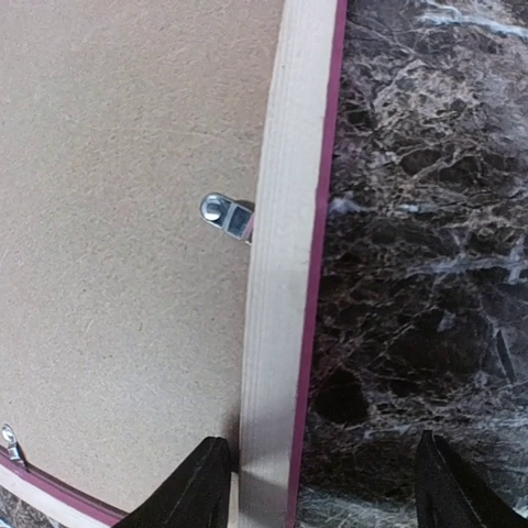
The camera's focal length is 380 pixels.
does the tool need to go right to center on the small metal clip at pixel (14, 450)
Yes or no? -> no
